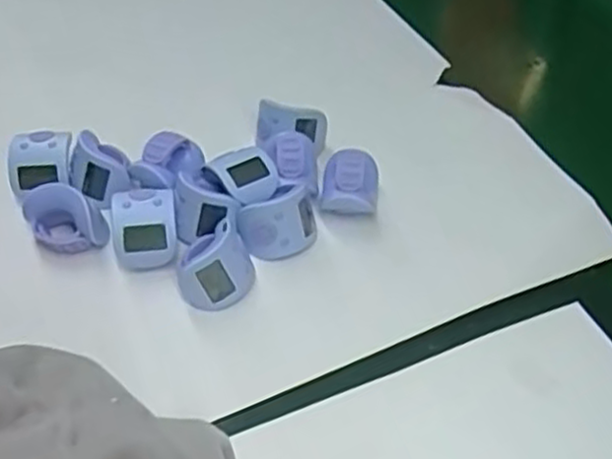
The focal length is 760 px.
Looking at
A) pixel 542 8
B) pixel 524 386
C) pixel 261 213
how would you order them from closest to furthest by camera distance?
pixel 524 386 → pixel 261 213 → pixel 542 8

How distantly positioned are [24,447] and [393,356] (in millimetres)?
163

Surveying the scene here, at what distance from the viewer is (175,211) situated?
0.381 metres

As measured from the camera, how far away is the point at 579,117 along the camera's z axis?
1939mm

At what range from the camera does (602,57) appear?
1.810 metres

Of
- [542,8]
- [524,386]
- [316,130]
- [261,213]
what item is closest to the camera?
[524,386]

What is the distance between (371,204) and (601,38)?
158.8cm

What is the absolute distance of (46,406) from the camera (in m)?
0.276

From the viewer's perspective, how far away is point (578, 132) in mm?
1965

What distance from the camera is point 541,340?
0.349 metres

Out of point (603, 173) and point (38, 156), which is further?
point (603, 173)

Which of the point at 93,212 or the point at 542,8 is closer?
the point at 93,212

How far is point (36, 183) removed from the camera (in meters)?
0.384

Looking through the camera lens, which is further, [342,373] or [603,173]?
[603,173]

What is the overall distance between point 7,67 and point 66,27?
0.092m

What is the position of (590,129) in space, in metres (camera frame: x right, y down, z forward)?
(0.731, -0.257, 1.948)

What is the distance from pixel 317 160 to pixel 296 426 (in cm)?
16.5

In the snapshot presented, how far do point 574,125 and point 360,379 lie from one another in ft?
5.893

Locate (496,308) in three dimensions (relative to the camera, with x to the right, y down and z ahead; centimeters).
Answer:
(9.0, 3.8, 35.9)

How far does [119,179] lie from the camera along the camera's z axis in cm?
40.2

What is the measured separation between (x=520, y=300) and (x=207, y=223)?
0.517ft

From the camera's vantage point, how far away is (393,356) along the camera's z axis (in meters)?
0.344

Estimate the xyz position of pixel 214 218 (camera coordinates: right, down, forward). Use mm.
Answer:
(-46, -6, 377)
